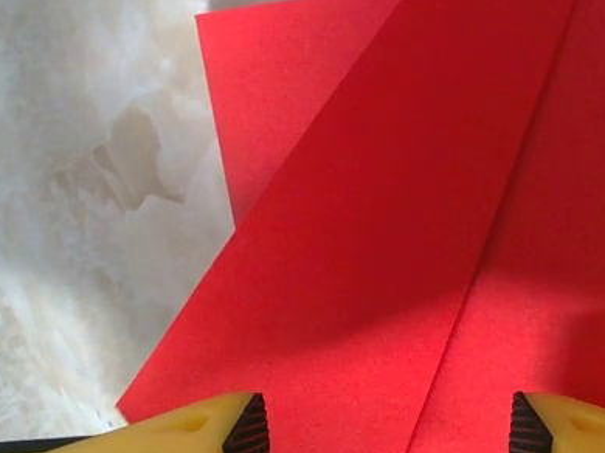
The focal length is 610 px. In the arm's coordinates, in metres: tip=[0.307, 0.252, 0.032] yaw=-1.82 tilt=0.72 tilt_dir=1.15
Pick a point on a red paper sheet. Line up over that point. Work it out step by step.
Red paper sheet: at (326, 307)
Where the gripper would land: (462, 364)
Offset right in the picture: about -0.028 m
Offset up in the picture: about 0.003 m
Picture right, in the arm's axes = (cos(yaw), sin(yaw)) = (cos(-1.82), sin(-1.82)) = (-0.247, -0.969)
Picture up, in the arm's axes = (-sin(yaw), cos(yaw)) = (0.969, -0.247)
Move = offset right * picture right + offset up * picture up = -0.028 * (-0.247, -0.969) + 0.003 * (0.969, -0.247) = (0.010, 0.026) m
New position = tip + move = (0.307, 0.252) + (0.010, 0.026) = (0.317, 0.278) m
Length of the move = sqrt(0.010^2 + 0.026^2) = 0.028 m
Lined up before the move (within 0.02 m)? 0.028 >= 0.02, so no
